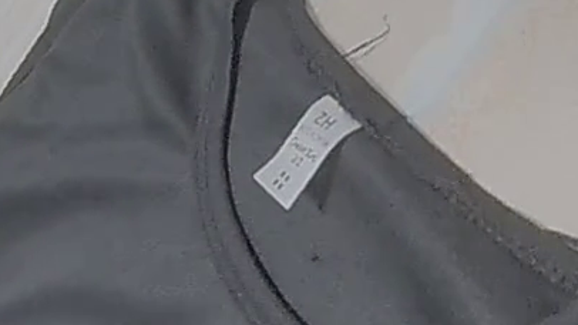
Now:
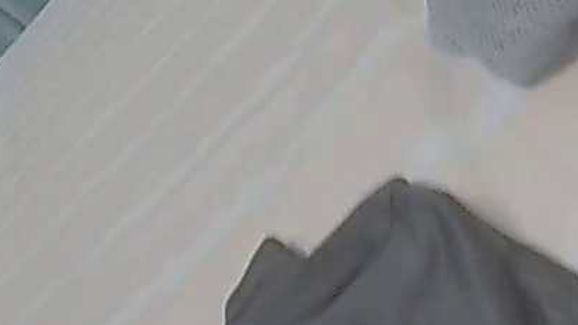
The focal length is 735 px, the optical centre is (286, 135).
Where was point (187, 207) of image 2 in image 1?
[18, 10]
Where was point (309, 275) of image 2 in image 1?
[78, 0]
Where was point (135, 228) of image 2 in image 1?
out of view
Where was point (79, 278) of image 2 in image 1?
out of view
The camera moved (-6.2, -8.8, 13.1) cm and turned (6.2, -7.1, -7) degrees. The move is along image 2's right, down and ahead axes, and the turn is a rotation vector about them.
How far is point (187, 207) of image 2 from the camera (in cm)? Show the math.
Same point in image 1: (18, 10)
Lens distortion: too large to triangulate
Depth by eye ~ 38.1 cm
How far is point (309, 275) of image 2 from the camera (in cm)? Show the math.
Same point in image 1: (78, 0)
Lens distortion: too large to triangulate
Depth by eye ~ 25.6 cm
